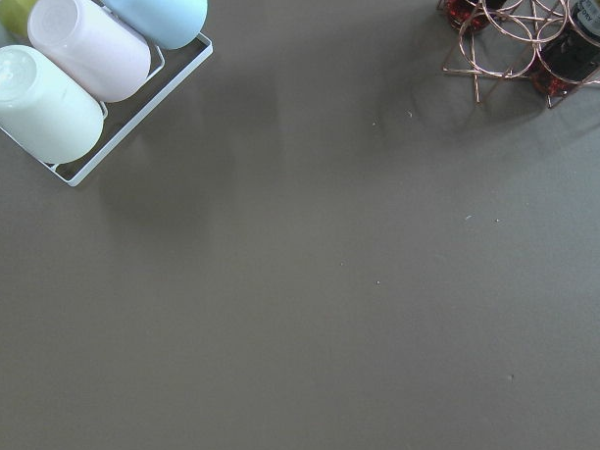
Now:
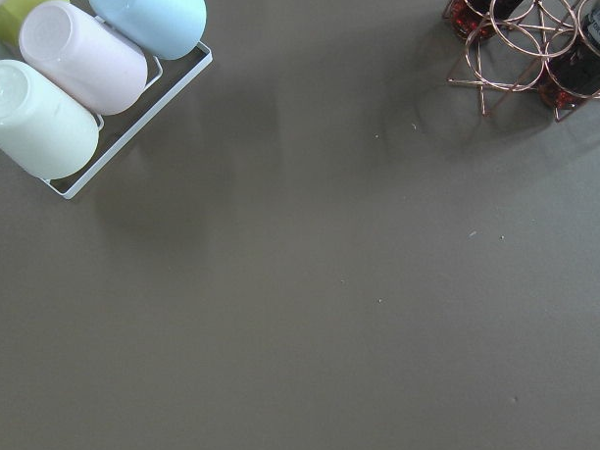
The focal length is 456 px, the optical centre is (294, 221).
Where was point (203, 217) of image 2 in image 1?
[205, 202]
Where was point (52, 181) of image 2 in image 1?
[58, 168]
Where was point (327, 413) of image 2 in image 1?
[328, 391]
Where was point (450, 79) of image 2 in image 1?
[445, 68]
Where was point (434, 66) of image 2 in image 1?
[429, 56]
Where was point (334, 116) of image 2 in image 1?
[332, 104]
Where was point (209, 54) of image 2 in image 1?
[209, 46]
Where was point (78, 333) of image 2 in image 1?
[84, 316]
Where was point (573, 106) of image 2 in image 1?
[565, 93]
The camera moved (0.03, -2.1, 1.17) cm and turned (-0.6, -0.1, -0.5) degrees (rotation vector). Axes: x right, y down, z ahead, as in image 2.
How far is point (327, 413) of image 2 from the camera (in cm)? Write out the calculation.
Match in image 1: (328, 391)
Lens distortion: small
With the camera's turn undone = (328, 391) rotated by (0.6, 0.1, 0.5) degrees = (327, 386)
Shift in y = 386 - 413 = -27 px
Pixels from centre = 386 - 221 = 165 px
Depth = (focal length * move down - pixels from centre * move ahead) / shift = (456 * (-2.1) - 165 * 1.17) / (-27) = (-957.6 - 193.05) / (-27) = -1150.65 / (-27) = 42.6 cm
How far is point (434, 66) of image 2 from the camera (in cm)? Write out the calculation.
Match in image 1: (429, 56)
Lens distortion: small
With the camera's turn undone = (429, 56) rotated by (0.6, 0.1, 0.5) degrees = (432, 52)
Shift in y = 52 - 66 = -14 px
Pixels from centre = 52 - 221 = -169 px
Depth = (focal length * move down - pixels from centre * move ahead) / shift = (456 * (-2.1) - (-169) * 1.17) / (-14) = (-957.6 - (-197.73)) / (-14) = -759.87 / (-14) = 54.3 cm
